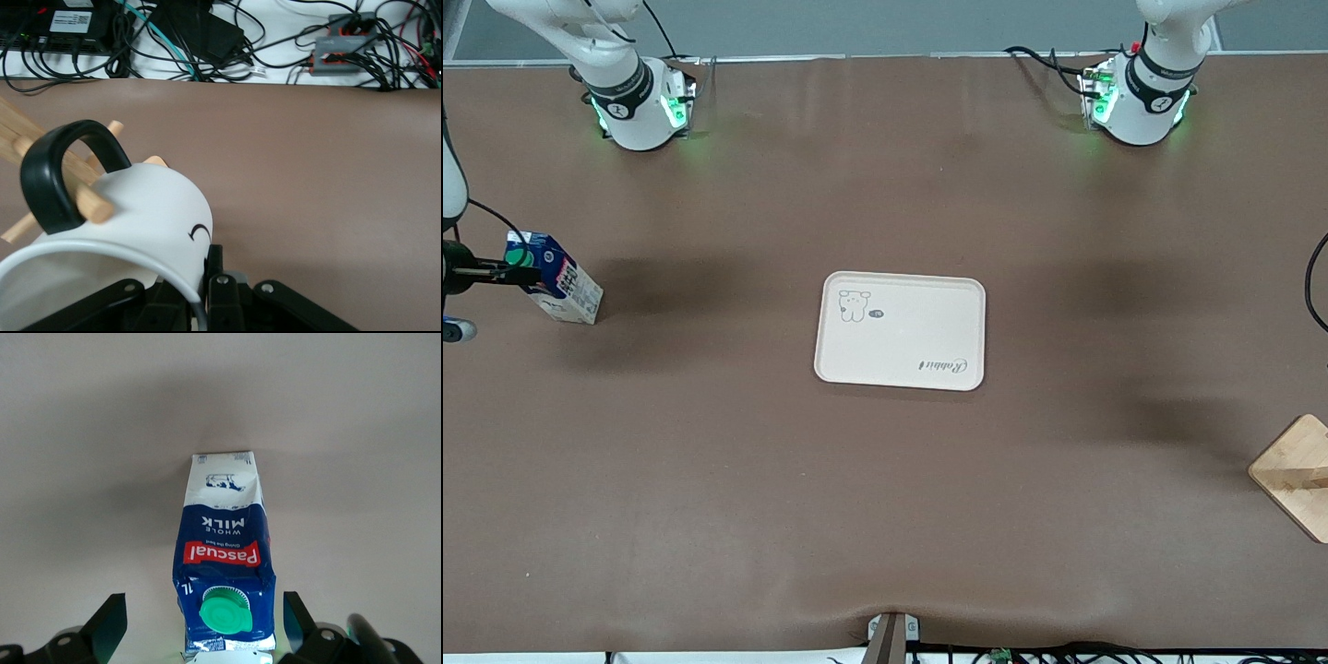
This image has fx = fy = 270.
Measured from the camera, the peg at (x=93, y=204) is 4.1 inches away.
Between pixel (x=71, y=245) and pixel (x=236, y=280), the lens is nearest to pixel (x=71, y=245).
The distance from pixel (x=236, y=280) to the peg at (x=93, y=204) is 3.0 inches.
